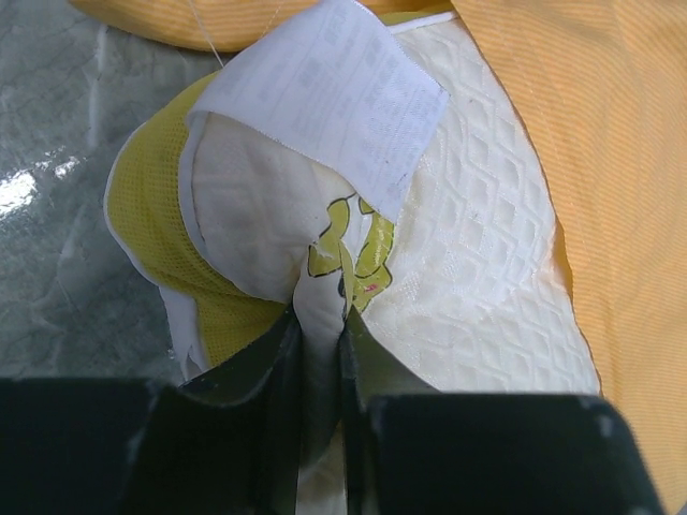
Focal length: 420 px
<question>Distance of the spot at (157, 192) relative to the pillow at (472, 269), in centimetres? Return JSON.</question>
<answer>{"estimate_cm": 13.9}</answer>
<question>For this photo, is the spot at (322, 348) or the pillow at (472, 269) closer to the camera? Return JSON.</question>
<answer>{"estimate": "spot at (322, 348)"}</answer>
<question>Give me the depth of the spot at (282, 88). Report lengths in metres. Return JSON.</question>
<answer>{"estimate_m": 0.113}</answer>
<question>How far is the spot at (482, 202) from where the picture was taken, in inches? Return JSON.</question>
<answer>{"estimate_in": 7.7}</answer>
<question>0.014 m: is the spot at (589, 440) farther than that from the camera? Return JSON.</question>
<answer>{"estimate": true}</answer>
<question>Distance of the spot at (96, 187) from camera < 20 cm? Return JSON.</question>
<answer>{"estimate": true}</answer>
